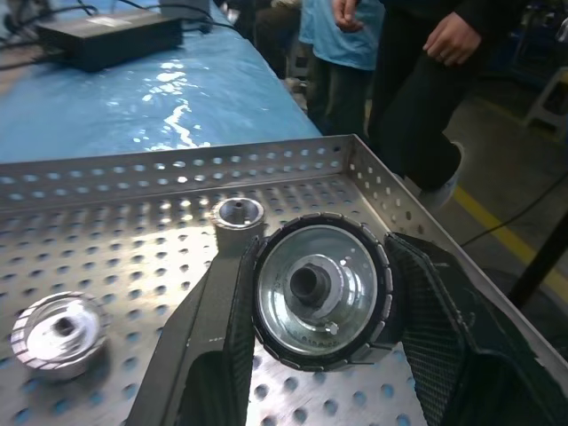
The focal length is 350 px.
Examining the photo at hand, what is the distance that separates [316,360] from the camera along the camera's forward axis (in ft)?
0.272

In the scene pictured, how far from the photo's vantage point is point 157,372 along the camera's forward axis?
0.201 feet

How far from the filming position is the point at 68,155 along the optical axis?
33.7 centimetres

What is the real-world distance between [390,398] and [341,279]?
121mm

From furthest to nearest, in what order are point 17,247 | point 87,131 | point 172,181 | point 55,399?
point 87,131 → point 172,181 → point 17,247 → point 55,399

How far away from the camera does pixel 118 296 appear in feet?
0.715

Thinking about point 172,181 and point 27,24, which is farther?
point 27,24

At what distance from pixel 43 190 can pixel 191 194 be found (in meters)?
0.117

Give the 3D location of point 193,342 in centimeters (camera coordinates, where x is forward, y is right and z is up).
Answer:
(6.4, -1.6, -2.3)

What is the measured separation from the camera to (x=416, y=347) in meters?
0.078

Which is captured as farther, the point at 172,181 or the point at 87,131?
the point at 87,131

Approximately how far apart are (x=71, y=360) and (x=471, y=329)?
189 mm

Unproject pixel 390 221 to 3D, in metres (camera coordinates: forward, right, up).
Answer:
(0.277, 0.084, -0.004)

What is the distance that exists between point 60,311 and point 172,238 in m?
0.093

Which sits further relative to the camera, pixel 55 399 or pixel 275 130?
pixel 275 130

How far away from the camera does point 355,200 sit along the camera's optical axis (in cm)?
30.8

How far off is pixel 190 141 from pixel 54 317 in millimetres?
235

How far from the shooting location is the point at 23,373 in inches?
7.00

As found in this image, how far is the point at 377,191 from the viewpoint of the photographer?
29.3cm

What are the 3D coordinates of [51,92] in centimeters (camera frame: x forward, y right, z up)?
(46.6, -31.3, 16.8)

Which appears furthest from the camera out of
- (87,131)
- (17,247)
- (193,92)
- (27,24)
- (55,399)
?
(27,24)

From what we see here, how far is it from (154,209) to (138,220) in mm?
17

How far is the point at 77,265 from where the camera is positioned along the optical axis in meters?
0.237
